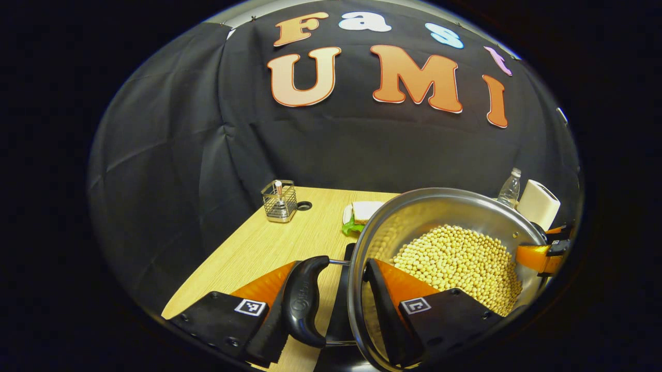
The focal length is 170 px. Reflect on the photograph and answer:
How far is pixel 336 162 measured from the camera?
0.62 m

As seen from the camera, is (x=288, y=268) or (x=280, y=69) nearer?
(x=288, y=268)

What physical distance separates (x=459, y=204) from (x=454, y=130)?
1.449 feet

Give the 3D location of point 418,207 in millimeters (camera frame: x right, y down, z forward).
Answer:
(114, 30, 190)

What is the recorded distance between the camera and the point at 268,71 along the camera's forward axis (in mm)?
470

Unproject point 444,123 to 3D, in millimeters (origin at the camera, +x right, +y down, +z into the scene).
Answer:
(404, -260, 437)

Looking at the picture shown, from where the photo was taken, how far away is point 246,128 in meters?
0.58

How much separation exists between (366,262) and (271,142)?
65.2 centimetres

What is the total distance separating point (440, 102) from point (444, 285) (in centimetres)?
60.2

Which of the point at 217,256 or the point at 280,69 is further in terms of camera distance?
the point at 280,69

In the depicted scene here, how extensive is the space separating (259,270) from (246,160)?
0.54m

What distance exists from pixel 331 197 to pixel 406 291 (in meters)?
0.49

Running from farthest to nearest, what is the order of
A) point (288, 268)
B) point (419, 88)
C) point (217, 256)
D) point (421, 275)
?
point (419, 88) > point (217, 256) > point (421, 275) > point (288, 268)

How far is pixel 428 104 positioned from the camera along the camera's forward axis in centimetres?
42.2

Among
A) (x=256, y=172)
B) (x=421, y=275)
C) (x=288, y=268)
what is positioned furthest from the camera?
(x=256, y=172)

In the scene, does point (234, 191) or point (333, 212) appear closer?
point (333, 212)

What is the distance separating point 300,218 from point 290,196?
0.07m

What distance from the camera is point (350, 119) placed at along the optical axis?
0.52 meters

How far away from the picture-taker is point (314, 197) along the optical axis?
0.55m

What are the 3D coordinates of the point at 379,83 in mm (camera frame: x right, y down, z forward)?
(166, -403, 433)

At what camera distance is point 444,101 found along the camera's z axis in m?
0.39

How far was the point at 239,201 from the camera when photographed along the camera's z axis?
2.074ft

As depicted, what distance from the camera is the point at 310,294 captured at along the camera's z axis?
78 millimetres
